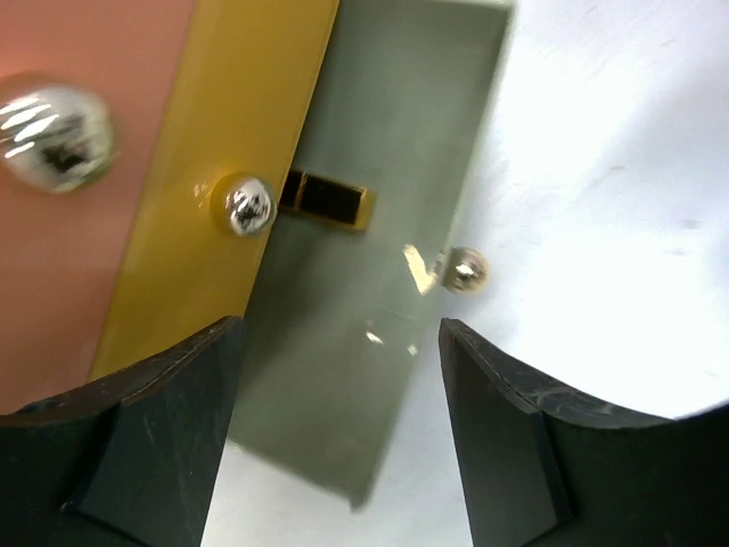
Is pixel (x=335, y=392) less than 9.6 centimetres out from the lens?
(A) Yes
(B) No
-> B
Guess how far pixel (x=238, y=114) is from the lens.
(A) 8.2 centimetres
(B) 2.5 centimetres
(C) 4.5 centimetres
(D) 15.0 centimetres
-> D
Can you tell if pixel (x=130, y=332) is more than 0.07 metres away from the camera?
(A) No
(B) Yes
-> B
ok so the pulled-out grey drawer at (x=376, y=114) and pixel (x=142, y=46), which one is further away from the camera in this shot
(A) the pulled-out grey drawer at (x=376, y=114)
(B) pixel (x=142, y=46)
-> A
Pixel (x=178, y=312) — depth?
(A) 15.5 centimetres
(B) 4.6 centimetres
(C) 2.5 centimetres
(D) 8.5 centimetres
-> A
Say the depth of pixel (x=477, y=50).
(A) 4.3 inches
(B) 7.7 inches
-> B
